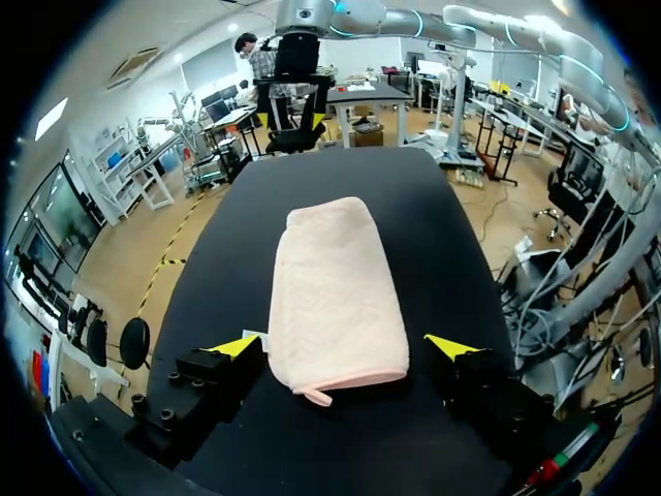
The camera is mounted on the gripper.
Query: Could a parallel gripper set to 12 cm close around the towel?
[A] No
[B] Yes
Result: [A]
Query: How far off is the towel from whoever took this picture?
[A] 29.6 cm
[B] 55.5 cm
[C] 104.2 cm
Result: [A]
